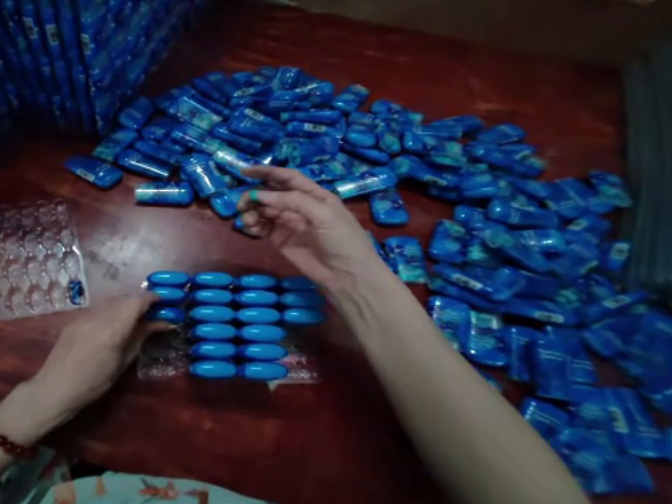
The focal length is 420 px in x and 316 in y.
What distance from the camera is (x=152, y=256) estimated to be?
0.43m

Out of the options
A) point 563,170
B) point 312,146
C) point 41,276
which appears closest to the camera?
point 41,276

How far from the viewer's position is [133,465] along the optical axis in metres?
0.35

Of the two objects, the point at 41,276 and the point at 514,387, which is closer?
the point at 41,276

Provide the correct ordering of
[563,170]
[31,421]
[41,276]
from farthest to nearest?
[563,170] > [41,276] > [31,421]

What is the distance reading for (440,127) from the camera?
0.64m

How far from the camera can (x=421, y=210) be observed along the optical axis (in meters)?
0.59

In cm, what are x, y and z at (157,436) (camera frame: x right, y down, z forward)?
(-15.1, 21.9, 36.7)

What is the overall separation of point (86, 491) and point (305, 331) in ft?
0.83

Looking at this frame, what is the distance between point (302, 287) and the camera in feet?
1.35

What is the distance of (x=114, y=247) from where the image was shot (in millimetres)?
416

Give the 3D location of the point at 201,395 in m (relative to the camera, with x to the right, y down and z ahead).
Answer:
(-0.120, 0.179, 0.395)

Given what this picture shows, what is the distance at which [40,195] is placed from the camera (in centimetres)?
39.6

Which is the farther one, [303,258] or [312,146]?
[312,146]

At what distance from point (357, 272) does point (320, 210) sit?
0.208 ft

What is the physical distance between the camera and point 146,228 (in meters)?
0.44

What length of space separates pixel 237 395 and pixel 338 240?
0.745 feet

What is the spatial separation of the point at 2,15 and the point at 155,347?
43.8cm

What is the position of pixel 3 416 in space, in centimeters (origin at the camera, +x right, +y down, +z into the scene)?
(-22.7, 16.3, 25.5)

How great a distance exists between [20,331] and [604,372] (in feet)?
1.95

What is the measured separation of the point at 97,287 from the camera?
38.7 centimetres

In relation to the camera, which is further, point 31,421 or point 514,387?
point 514,387

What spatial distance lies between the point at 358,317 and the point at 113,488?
250 millimetres
